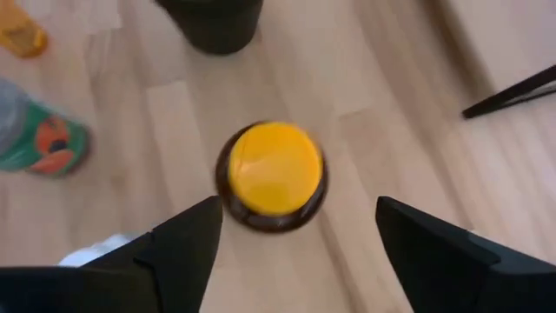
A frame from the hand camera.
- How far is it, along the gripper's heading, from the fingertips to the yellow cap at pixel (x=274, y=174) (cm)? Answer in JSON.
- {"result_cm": 3.3}
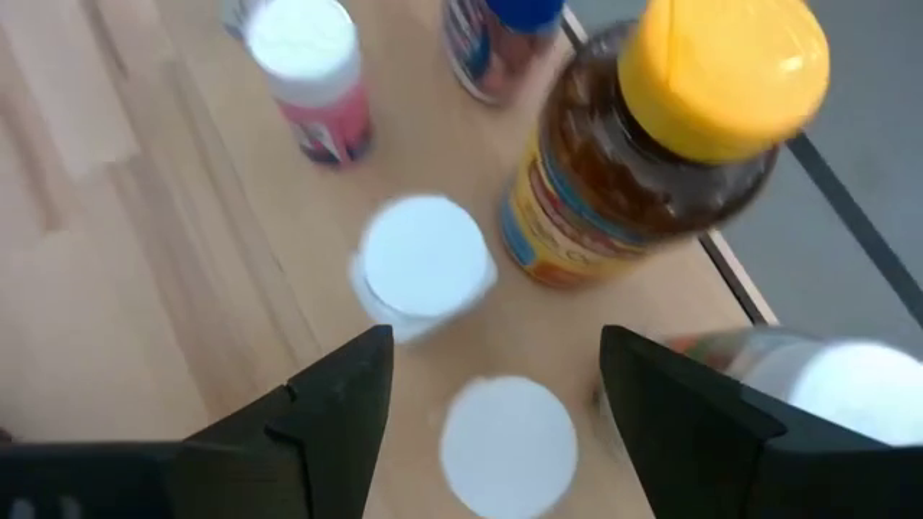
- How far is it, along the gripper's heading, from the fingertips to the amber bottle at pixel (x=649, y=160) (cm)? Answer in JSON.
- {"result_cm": 3.4}
